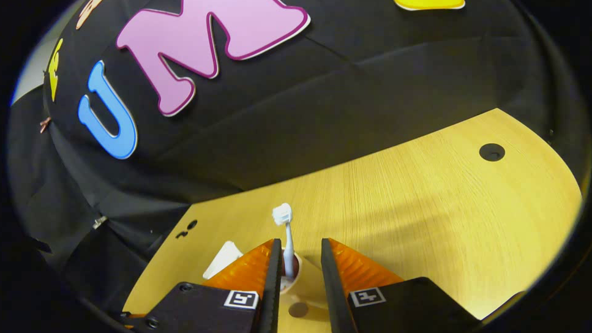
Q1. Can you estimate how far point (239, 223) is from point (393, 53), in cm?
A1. Close to 53.8 centimeters.

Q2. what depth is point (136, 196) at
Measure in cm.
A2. It's roughly 64.7 centimeters from the lens.

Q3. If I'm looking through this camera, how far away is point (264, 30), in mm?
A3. 235 millimeters.

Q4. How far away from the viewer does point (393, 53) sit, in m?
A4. I'd say 0.247 meters.

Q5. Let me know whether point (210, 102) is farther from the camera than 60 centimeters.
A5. no

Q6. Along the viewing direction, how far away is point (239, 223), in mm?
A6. Close to 475 millimeters.

